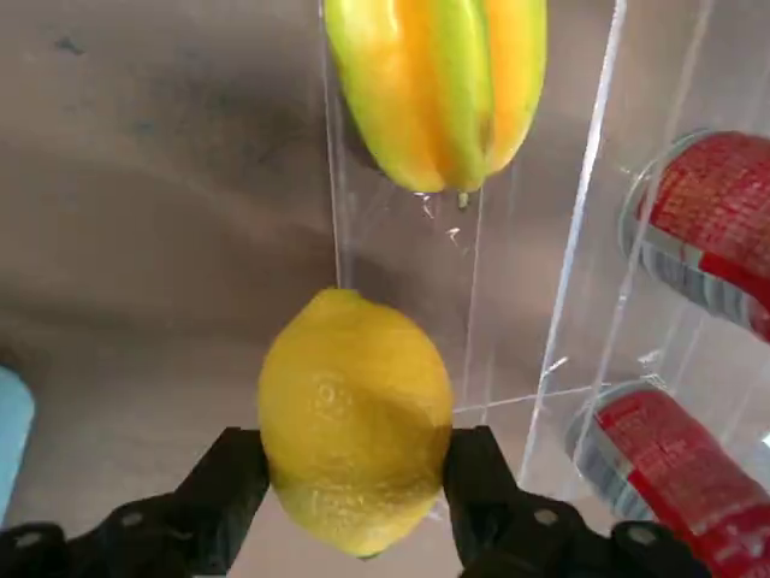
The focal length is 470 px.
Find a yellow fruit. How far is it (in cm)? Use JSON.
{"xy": [442, 75], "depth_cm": 13.7}
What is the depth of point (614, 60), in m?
0.210
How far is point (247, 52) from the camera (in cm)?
17.6
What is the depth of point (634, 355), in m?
0.314
